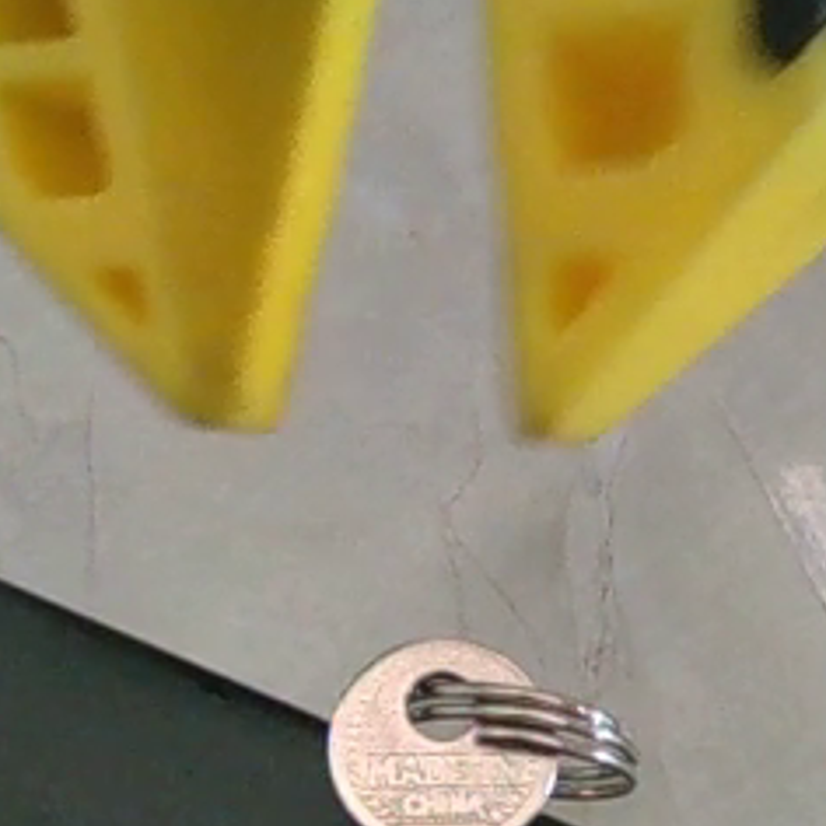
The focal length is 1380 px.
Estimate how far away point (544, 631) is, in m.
0.30
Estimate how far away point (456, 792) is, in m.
0.10
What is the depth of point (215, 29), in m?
0.12
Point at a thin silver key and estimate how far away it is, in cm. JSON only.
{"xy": [442, 803], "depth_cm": 10.3}
